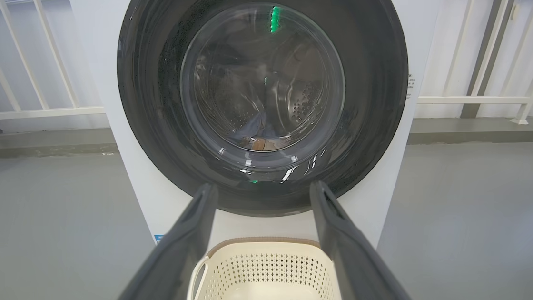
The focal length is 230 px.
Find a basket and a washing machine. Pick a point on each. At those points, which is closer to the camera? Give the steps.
Basket: pixel (263, 278), depth ≈ 55.9 cm
Washing machine: pixel (257, 74), depth ≈ 41.0 cm
Comparison: 41.0 < 55.9
Closer to the camera: washing machine
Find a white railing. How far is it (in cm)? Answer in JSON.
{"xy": [478, 99], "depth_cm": 123.9}
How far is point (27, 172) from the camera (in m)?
0.969
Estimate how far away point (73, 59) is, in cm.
92.7
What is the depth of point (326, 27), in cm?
34.0
